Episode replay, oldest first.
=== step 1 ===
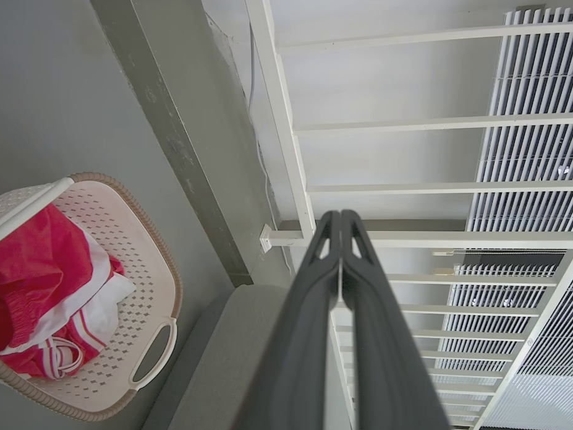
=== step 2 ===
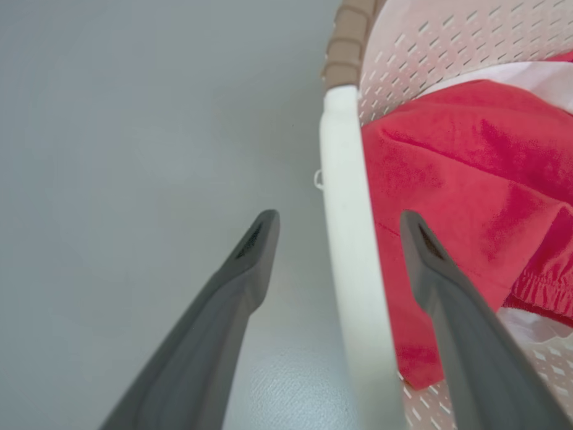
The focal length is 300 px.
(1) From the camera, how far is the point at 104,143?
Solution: 9.5 in.
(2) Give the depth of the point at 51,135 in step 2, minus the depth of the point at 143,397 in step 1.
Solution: -15.5 in.
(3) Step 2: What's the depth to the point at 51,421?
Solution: 9.6 in.
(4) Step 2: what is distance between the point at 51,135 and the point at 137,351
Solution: 6.9 in.
